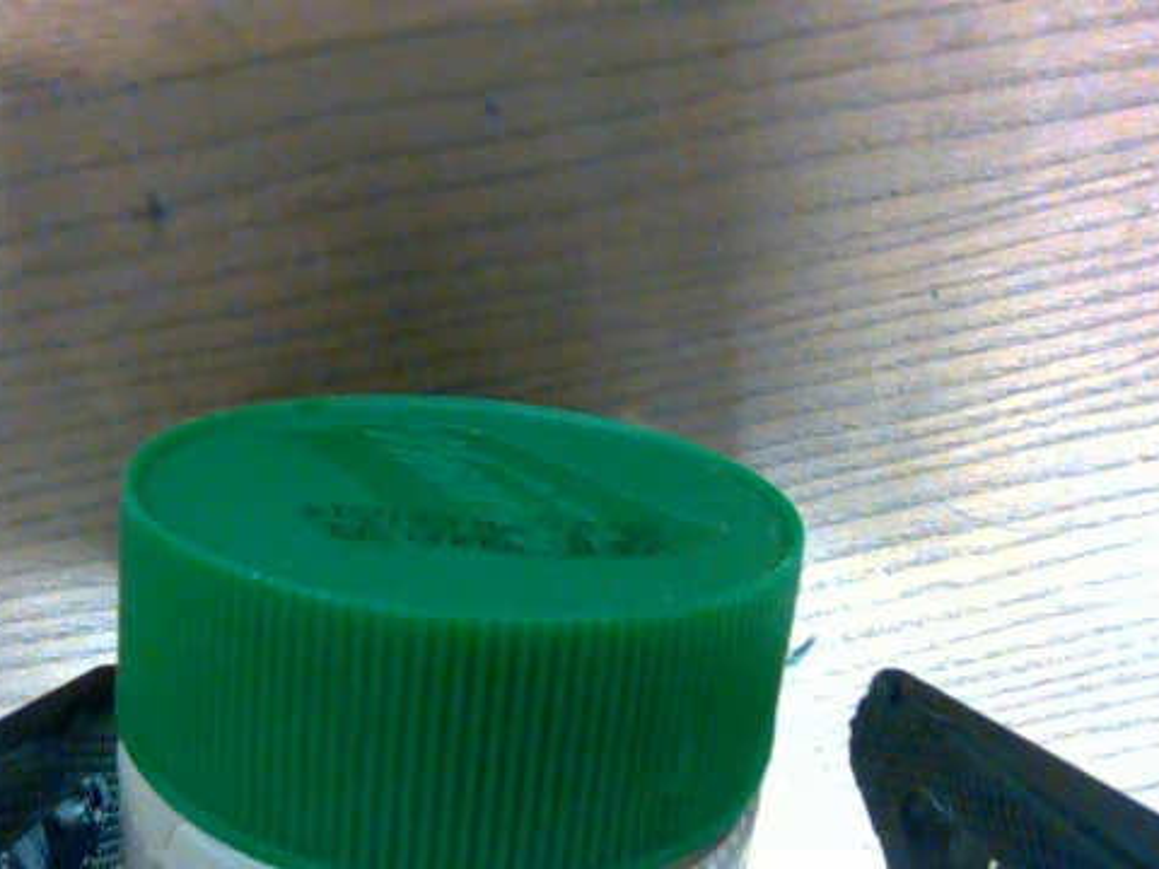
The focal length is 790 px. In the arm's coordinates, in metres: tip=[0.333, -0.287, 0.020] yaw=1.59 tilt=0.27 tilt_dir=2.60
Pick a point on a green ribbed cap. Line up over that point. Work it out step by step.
Green ribbed cap: at (462, 590)
Going straight down, the gripper lands at: (459, 610)
Offset right in the picture ≈ -0.005 m
Offset up in the picture ≈ 0.027 m
Picture right, in the arm's axes = (cos(yaw), sin(yaw)) = (cos(1.59), sin(1.59)) = (-0.019, 1.000)
Picture up, in the arm's axes = (-sin(yaw), cos(yaw)) = (-1.000, -0.019)
Move = offset right · picture right + offset up · picture up = -0.005 · (-0.019, 1.000) + 0.027 · (-1.000, -0.019) = (-0.027, -0.006) m
Goal = tip + move = (0.333, -0.287) + (-0.027, -0.006) = (0.306, -0.293) m
Distance to move = √((-0.027)² + (-0.006)²) = 0.028 m
Lined up before the move (within 0.02 m)? 0.028 ≥ 0.02, so no
